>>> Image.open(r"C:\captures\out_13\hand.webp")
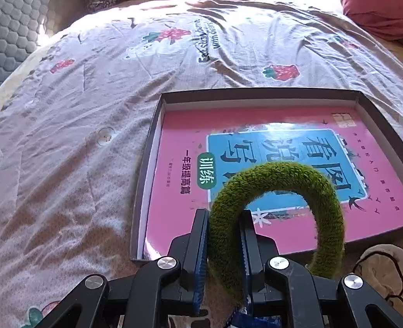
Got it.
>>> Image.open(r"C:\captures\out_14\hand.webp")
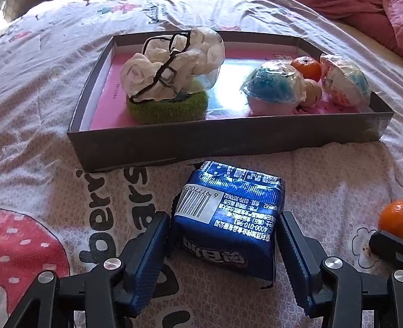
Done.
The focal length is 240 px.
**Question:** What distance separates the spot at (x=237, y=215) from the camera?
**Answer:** Around 4.3 in

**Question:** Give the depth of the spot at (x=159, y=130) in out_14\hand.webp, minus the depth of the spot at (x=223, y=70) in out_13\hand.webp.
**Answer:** -9.5 in

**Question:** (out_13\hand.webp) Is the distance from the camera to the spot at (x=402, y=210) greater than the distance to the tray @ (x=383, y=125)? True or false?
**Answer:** False

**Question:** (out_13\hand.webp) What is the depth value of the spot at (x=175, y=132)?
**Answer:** Around 11.8 in

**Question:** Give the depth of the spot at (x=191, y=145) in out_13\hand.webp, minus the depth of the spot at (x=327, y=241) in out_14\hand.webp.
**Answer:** 6.0 in

